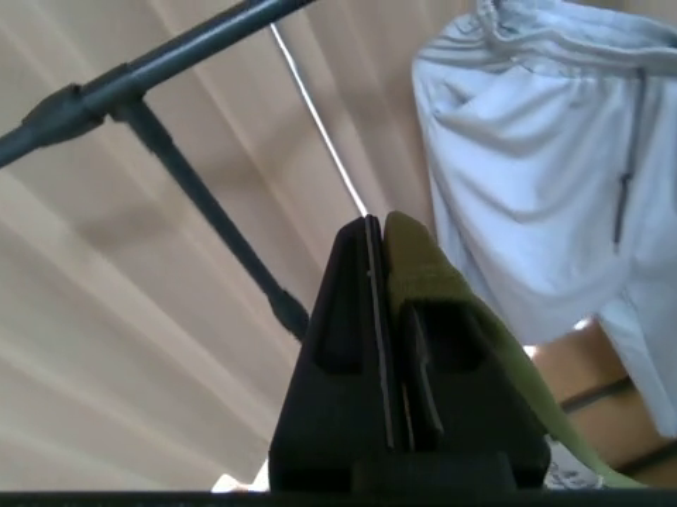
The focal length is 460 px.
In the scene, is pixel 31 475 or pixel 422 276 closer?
pixel 422 276

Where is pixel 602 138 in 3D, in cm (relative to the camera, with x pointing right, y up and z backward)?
(26.5, 11.6, -46.1)

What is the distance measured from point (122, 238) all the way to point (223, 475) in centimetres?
83.1

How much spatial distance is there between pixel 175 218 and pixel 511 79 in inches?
20.89

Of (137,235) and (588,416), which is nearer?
(137,235)

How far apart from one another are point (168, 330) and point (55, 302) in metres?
0.20

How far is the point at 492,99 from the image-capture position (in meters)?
0.50

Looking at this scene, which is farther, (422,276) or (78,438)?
(78,438)

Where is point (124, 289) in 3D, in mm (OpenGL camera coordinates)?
(-370, -62, -796)

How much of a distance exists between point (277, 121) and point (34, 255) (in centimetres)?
42.7

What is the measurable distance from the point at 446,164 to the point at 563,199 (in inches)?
5.98

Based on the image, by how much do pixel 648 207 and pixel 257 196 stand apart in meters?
0.54

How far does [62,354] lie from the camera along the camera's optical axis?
33.18 inches

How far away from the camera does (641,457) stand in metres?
0.98

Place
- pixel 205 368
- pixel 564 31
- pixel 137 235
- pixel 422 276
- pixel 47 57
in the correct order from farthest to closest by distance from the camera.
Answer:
pixel 205 368 → pixel 137 235 → pixel 47 57 → pixel 564 31 → pixel 422 276

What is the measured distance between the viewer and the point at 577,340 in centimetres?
119.4

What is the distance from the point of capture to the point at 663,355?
65.2 cm

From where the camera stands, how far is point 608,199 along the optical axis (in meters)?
0.50

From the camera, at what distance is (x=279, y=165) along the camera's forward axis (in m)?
0.74

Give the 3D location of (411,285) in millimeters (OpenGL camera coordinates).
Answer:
(14, -6, -93)

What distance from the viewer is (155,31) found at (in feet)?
1.91

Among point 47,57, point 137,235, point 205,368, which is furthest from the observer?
point 205,368

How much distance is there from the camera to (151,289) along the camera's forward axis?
0.81m
